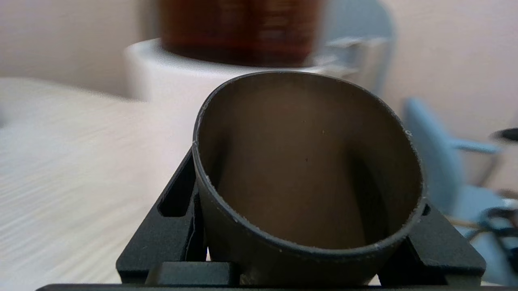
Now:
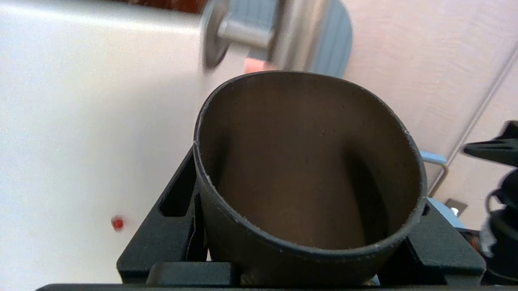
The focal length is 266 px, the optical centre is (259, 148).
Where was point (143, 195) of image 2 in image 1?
hidden
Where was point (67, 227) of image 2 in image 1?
hidden
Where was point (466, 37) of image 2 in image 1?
out of view
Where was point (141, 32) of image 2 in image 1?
hidden
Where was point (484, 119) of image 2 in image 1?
out of view
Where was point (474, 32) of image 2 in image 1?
out of view
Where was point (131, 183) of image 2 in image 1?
hidden
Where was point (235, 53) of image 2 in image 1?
hidden
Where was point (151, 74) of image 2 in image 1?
hidden
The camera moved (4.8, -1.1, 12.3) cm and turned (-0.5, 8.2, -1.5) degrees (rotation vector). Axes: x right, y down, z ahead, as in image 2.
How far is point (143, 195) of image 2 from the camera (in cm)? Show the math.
Match in image 1: hidden, so can't triangulate
Depth: about 16.9 cm
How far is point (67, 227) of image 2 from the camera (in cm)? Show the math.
Match in image 1: hidden, so can't triangulate
Depth: about 16.3 cm
